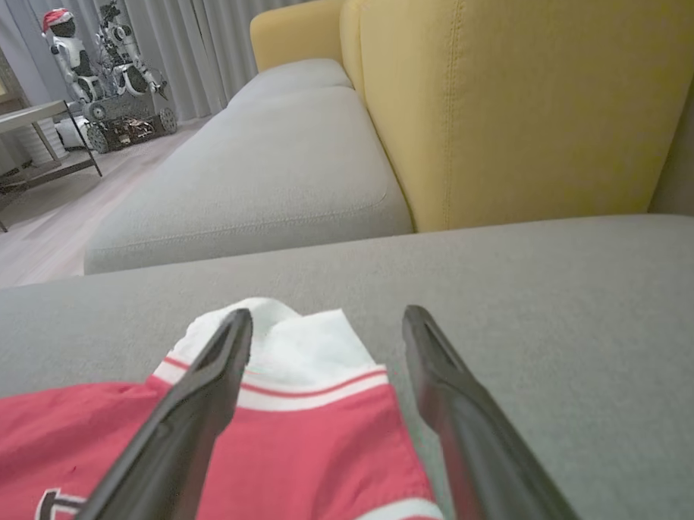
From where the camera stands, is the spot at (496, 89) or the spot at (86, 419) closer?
The spot at (86, 419)

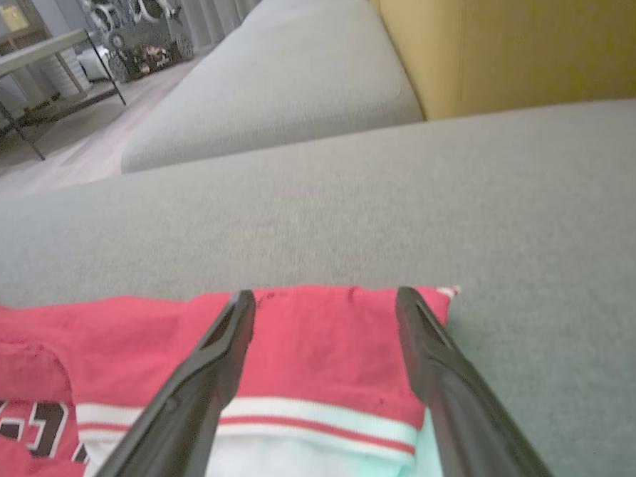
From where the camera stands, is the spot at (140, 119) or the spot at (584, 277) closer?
The spot at (584, 277)

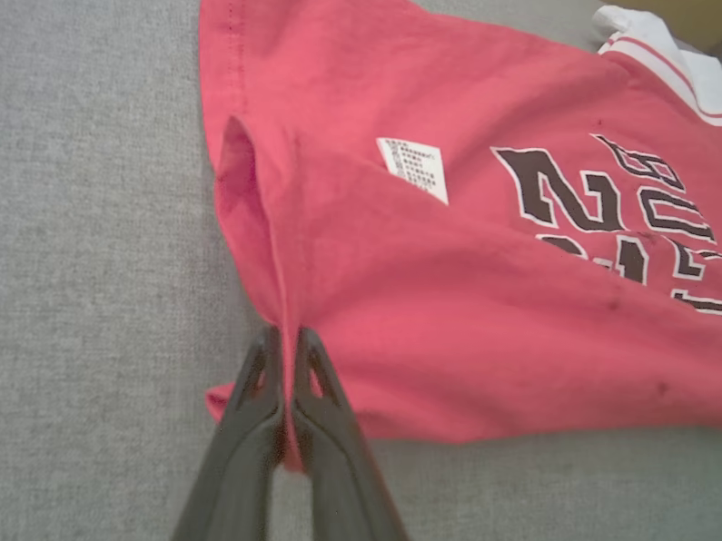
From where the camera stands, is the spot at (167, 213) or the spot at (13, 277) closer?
The spot at (13, 277)

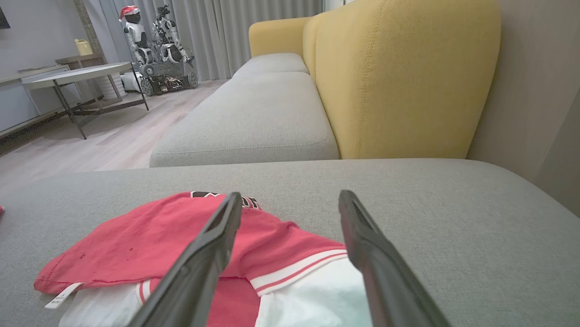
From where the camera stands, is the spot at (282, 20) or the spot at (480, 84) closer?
The spot at (480, 84)

